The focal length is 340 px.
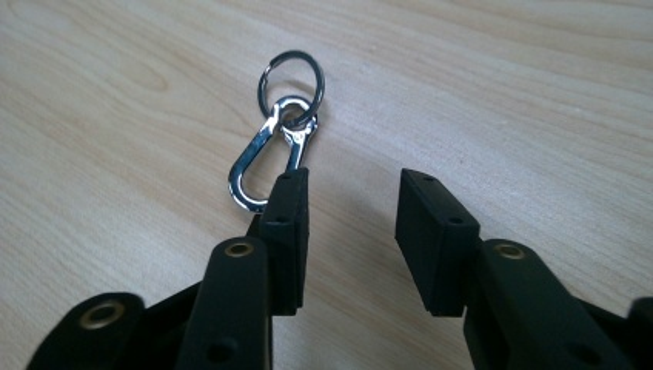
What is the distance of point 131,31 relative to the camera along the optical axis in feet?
0.509

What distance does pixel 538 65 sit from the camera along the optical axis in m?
0.133

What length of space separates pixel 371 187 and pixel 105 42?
0.141 meters

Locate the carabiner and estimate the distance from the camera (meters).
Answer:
[265, 159], 0.132 meters

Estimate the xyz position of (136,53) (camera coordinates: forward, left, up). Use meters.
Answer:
(0.152, 0.086, 0.060)

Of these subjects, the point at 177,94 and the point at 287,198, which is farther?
the point at 177,94

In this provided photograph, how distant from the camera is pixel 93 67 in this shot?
0.152m

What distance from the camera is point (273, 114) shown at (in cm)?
13.2

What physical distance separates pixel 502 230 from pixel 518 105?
50 millimetres

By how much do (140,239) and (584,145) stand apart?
0.171m

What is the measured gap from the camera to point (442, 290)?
0.076m

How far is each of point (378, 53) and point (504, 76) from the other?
0.051 meters

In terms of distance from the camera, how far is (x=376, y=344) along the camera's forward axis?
0.364 ft

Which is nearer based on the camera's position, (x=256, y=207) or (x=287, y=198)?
(x=287, y=198)

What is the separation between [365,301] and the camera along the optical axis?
11.5cm

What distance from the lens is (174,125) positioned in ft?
0.459

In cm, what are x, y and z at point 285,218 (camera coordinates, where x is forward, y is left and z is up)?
(7.4, 0.9, -0.7)

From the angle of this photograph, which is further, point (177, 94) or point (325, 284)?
point (177, 94)
